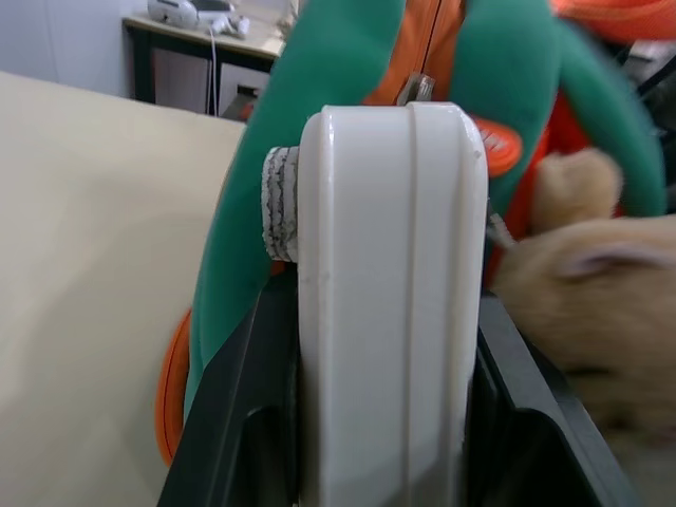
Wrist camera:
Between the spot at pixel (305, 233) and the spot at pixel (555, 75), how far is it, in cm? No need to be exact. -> approx 9 cm
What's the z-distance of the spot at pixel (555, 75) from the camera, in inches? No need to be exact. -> 4 in or so.
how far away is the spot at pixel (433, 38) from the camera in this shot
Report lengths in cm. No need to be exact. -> Maybe 11 cm.
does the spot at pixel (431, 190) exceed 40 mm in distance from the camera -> Yes
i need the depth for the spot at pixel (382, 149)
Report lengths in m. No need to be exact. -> Depth: 0.06 m.
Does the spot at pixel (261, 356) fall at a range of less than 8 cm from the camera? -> Yes
